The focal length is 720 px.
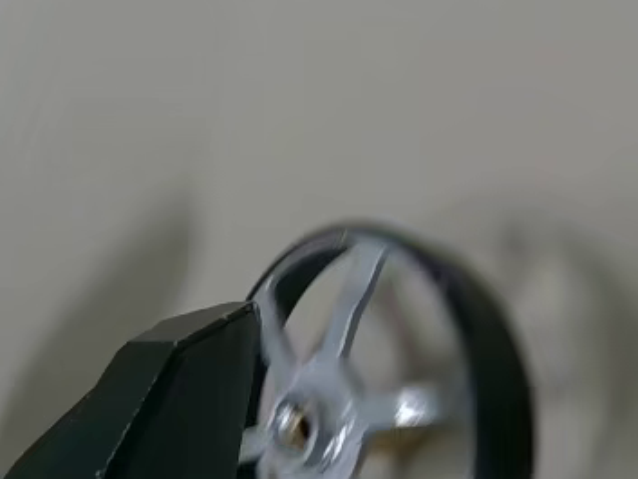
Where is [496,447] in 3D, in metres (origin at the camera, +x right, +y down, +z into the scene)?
(0.028, 0.033, 0.110)

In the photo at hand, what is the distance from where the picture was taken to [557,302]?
14.5cm

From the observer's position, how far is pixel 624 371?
129mm

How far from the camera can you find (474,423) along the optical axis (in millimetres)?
110

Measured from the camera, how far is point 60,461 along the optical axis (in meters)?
0.07

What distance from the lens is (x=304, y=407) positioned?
13.9 cm

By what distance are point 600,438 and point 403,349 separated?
1.86 inches

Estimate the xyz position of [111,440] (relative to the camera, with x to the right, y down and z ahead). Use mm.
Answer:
(-19, 18, 67)

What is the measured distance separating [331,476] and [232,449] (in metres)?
0.04

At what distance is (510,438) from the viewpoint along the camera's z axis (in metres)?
0.11

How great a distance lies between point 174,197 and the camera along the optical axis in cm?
24.9

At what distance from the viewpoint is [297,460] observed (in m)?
0.14

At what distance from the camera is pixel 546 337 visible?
0.470ft

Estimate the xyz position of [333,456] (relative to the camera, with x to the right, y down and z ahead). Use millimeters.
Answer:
(3, 40, 131)

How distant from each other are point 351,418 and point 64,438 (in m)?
0.07
